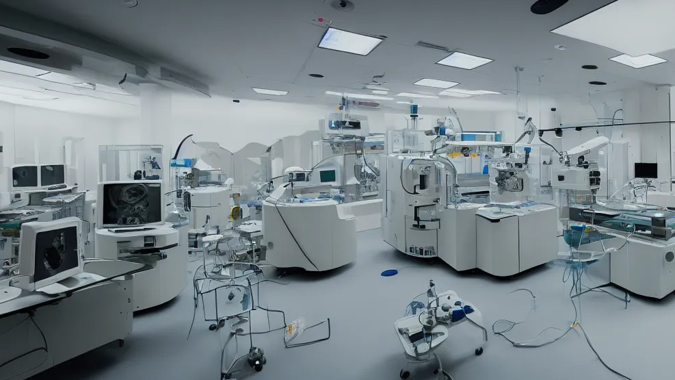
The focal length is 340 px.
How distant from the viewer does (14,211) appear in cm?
391

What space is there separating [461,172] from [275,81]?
16.9 feet

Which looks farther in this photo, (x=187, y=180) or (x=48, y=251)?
(x=187, y=180)

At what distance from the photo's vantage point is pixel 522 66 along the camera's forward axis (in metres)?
4.58

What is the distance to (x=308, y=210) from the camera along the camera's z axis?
408cm

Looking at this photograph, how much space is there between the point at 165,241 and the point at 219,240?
1.53ft

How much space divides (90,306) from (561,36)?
4.74 m

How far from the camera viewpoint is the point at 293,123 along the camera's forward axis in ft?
29.0

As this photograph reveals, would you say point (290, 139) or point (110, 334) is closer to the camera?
point (110, 334)

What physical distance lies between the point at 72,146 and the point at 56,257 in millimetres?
7981

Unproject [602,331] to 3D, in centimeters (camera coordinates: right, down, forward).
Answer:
(214, 115, 283)

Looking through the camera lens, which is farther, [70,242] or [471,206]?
[471,206]

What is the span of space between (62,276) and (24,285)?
18cm

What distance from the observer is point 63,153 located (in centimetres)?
823

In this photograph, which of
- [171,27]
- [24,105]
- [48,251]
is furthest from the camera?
[24,105]

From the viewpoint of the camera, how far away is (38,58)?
351 centimetres

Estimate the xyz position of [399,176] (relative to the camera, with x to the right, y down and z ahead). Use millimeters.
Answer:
(842, -177, 4685)

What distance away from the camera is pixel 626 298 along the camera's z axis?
332 centimetres

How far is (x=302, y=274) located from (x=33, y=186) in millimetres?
4000

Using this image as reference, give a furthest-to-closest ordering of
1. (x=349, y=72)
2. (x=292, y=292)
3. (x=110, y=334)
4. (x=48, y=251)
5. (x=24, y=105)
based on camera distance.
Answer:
1. (x=24, y=105)
2. (x=349, y=72)
3. (x=292, y=292)
4. (x=110, y=334)
5. (x=48, y=251)

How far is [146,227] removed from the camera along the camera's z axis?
3075 mm

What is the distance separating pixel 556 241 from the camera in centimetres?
435

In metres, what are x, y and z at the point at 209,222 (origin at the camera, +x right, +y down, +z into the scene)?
(-2.12, 0.53, 5.68)
